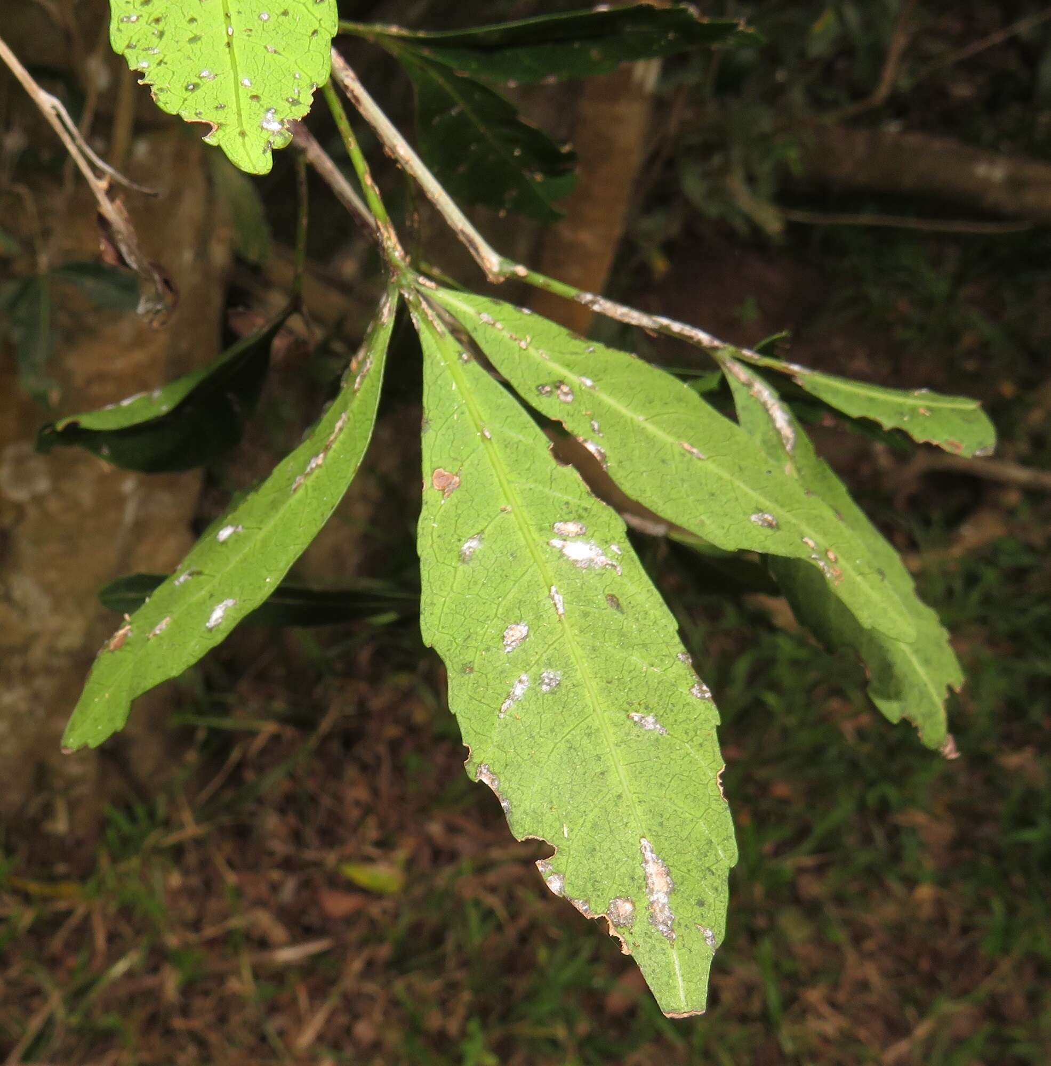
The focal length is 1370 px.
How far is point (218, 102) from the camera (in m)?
0.181
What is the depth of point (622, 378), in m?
0.221
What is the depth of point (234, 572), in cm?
21.8
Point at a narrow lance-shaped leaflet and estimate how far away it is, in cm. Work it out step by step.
Pixel: (571, 678)
Endpoints: (422, 310), (699, 1008)
Apparent span = sqrt((699 - 422)**2 + (1008 - 310)**2) = 751 px
True span ~ 11.0 cm
Distance = focal length * true span / apparent span = 1370 * 11.0 / 751 = 20.1 cm
